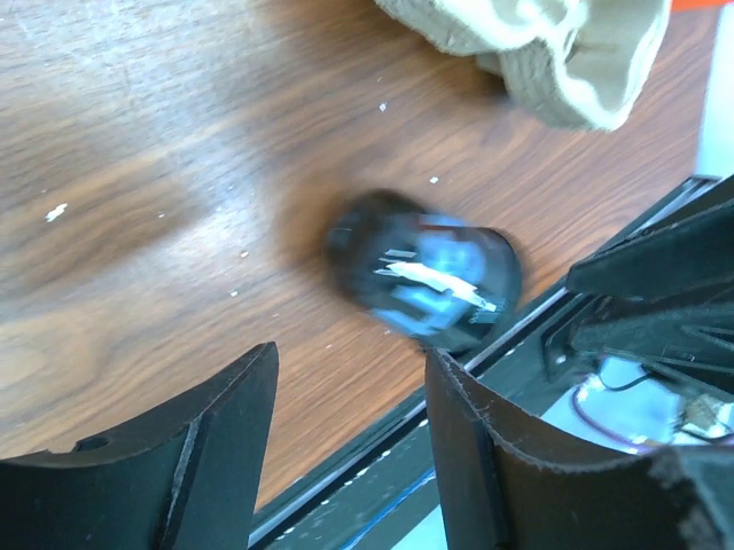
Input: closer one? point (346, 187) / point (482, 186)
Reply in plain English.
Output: I'd say point (346, 187).
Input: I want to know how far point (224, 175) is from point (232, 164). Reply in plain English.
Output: 7 millimetres or so.
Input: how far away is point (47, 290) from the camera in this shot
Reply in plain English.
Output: 190 millimetres or so.
